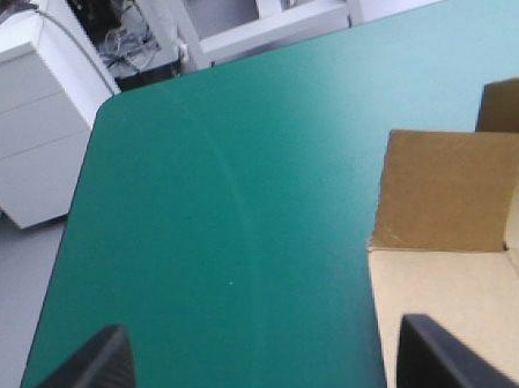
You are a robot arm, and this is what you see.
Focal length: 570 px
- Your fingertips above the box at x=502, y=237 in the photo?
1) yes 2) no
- 2
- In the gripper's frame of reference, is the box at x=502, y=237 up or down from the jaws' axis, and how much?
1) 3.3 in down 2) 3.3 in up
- 1
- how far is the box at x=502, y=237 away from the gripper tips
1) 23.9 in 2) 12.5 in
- 2
